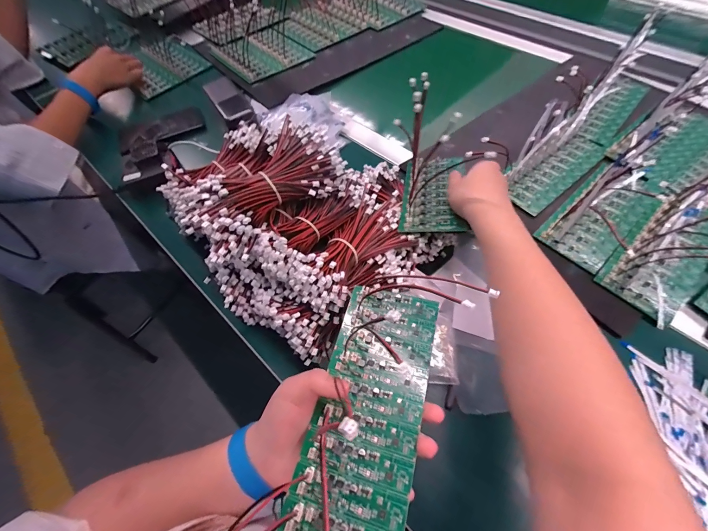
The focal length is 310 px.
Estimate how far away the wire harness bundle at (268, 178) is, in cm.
32.9
